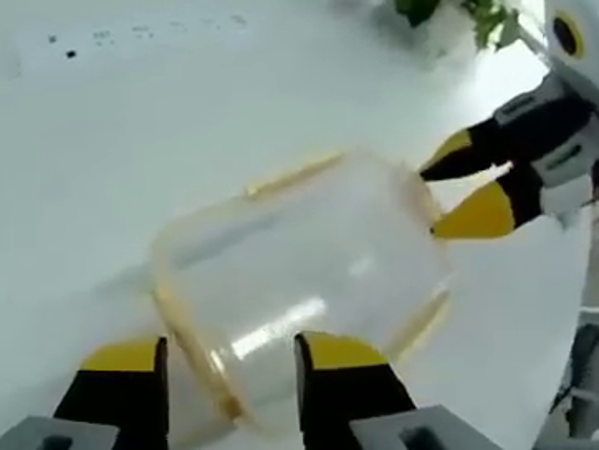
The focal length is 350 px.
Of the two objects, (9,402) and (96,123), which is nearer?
(9,402)

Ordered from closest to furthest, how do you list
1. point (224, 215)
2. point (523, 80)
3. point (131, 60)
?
1. point (224, 215)
2. point (131, 60)
3. point (523, 80)

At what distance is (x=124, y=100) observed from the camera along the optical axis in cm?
24.2

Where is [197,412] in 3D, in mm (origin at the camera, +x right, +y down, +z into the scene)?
(-51, 108, 172)

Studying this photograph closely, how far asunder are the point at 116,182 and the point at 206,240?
7.2 centimetres

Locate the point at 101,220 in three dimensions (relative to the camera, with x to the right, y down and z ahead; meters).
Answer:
(-0.122, 0.000, 0.195)

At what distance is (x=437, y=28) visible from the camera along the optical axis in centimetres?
49.1

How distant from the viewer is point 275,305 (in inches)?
8.69

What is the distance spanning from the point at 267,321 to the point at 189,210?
0.089 metres

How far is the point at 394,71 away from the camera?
0.454 m

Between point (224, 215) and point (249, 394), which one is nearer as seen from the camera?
point (249, 394)

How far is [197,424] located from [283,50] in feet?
1.213

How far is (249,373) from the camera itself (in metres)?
0.194

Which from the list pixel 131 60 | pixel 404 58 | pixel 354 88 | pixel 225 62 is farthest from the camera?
pixel 404 58

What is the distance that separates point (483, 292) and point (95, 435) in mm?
349

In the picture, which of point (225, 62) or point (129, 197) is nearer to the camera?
point (129, 197)

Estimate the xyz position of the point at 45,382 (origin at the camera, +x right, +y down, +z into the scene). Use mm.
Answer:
(-128, 92, 139)

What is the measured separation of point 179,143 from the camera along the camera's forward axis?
247 millimetres

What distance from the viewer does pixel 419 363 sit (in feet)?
0.819

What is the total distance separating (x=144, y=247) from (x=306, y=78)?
9.96 inches

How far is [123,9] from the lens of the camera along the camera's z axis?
11.61 inches

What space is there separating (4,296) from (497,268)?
433 mm

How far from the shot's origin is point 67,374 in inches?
5.80
